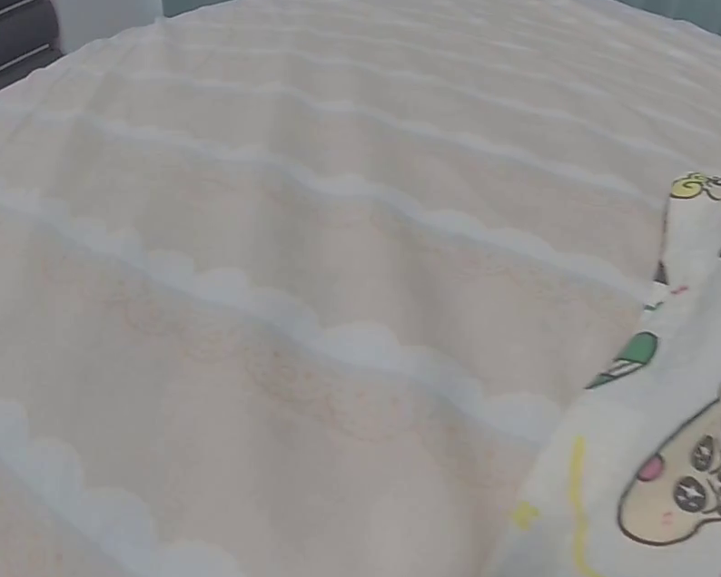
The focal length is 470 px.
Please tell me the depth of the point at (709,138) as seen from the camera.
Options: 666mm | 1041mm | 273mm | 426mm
273mm
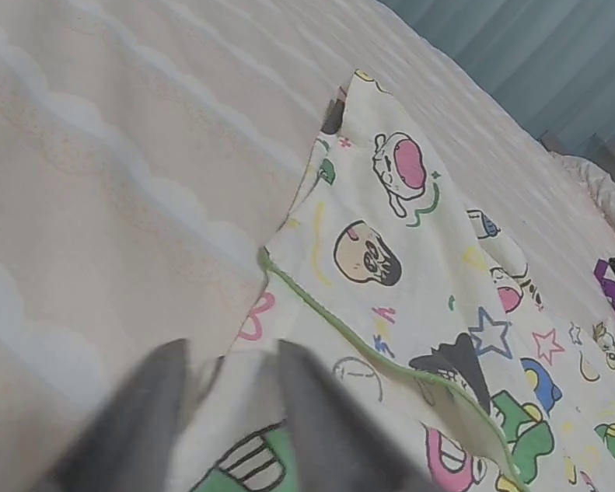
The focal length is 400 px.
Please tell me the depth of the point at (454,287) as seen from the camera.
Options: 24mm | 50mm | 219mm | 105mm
219mm
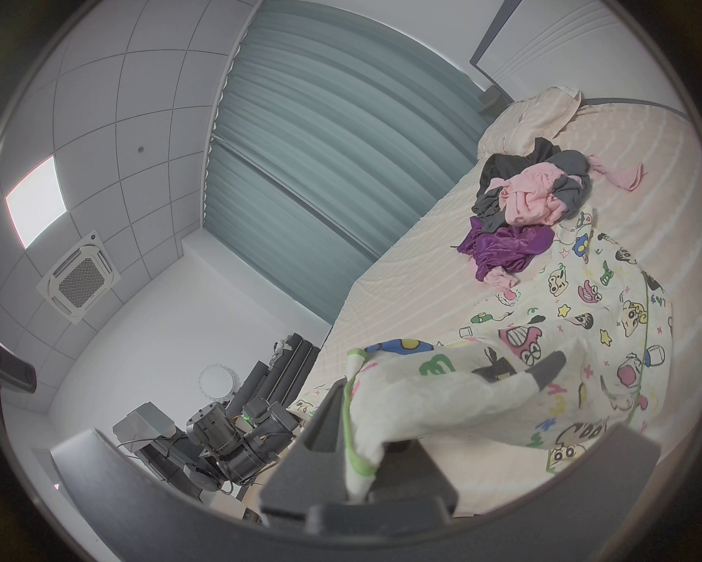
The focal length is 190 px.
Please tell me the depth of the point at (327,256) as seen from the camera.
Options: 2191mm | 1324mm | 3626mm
2191mm
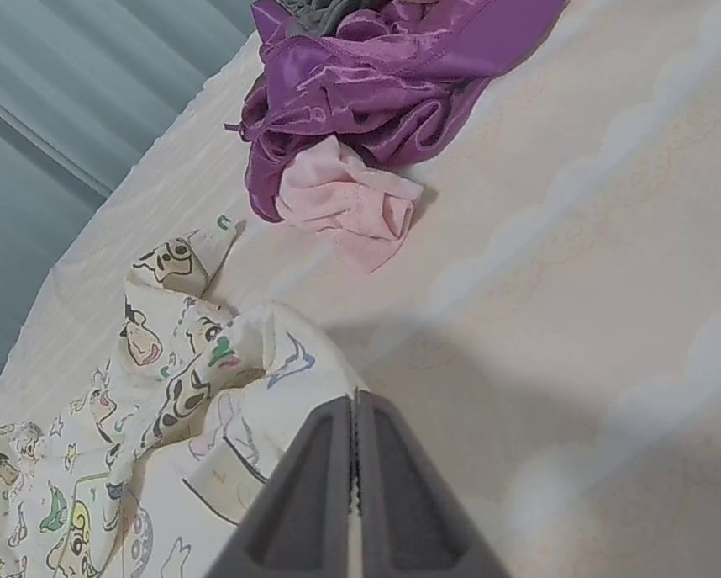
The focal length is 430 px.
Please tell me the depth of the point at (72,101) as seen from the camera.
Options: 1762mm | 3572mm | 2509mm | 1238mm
1238mm
